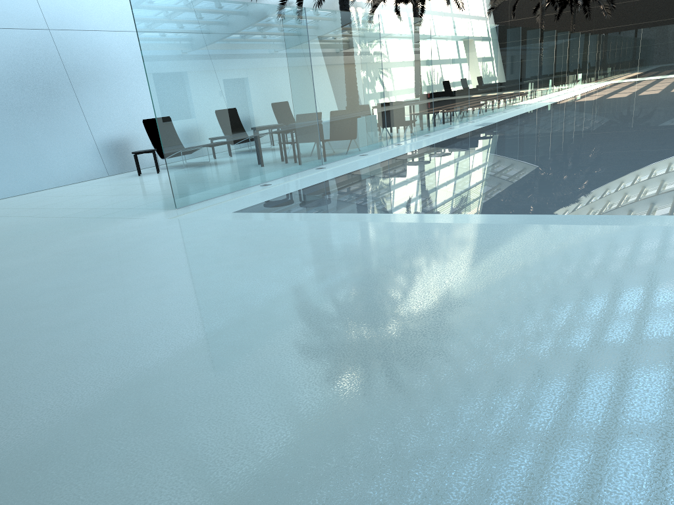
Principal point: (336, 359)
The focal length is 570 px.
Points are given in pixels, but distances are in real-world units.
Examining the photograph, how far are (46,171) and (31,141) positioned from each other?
67 cm

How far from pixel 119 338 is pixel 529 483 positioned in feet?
8.88

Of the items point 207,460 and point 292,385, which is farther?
point 292,385

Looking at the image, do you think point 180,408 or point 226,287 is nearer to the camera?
point 180,408

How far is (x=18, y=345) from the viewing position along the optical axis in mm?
3736

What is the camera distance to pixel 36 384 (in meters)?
3.14

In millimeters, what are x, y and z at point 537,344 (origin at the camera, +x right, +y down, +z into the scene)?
(1019, -73, 2916)

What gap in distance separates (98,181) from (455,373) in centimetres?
1268

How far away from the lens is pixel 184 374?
120 inches

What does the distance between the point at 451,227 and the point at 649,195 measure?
226 centimetres

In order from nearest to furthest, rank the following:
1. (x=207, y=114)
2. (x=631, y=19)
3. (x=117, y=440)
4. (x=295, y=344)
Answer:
1. (x=117, y=440)
2. (x=295, y=344)
3. (x=207, y=114)
4. (x=631, y=19)

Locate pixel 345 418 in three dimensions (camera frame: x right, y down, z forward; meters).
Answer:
(0.04, 0.26, 2.46)

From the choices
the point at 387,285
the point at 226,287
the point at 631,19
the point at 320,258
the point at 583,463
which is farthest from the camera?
the point at 631,19

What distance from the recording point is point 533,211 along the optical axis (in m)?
5.83

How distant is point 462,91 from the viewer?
54.9ft

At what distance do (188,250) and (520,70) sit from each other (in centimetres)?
2015

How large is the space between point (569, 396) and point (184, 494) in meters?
1.61

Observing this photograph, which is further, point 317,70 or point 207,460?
point 317,70

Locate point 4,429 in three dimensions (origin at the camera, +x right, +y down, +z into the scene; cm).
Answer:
(-157, 33, 271)

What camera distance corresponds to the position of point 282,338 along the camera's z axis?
11.0 feet

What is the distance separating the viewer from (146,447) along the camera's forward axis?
7.95ft

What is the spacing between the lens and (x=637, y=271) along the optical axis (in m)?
3.74

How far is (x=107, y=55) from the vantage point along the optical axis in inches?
554
